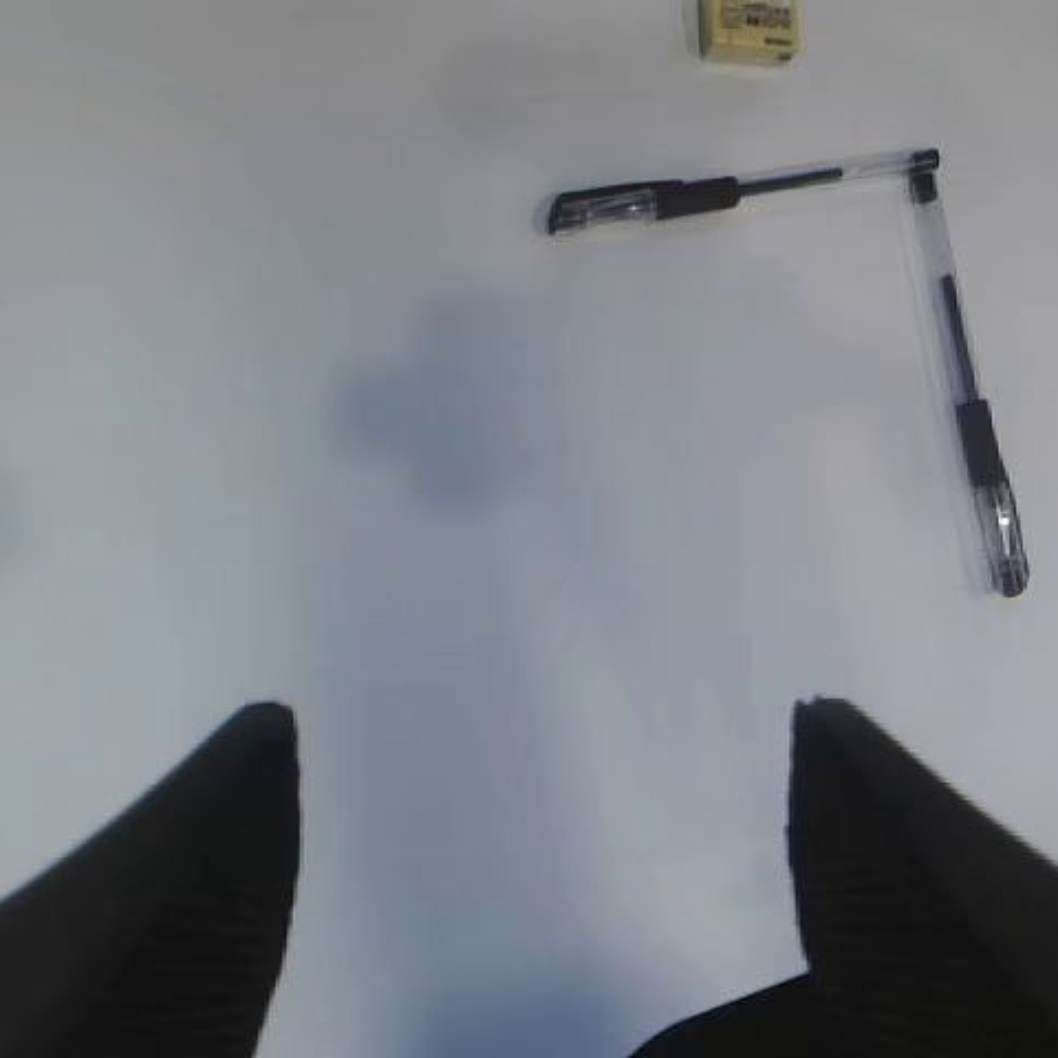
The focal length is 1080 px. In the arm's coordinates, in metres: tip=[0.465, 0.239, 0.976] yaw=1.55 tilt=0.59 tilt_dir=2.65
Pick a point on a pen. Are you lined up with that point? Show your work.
Pen: at (655, 199)
Going straight down, the gripper lands at: (334, 703)
Error right in the image ~ 0.098 m
Error up in the image ~ 0.162 m
Image right, in the arm's axes = (cos(yaw), sin(yaw)) = (cos(1.55), sin(1.55)) = (0.021, 1.000)
Image up, in the arm's axes = (-sin(yaw), cos(yaw)) = (-1.000, 0.021)
Move = error right * image right + error up * image up = 0.098 * (0.021, 1.000) + 0.162 * (-1.000, 0.021) = (-0.160, 0.101) m
New position = tip + move = (0.465, 0.239) + (-0.160, 0.101) = (0.305, 0.340) m
Length of the move = sqrt((-0.160)**2 + 0.101**2) = 0.189 m
Lined up (within 0.02 m)? 0.189 >= 0.02, so no
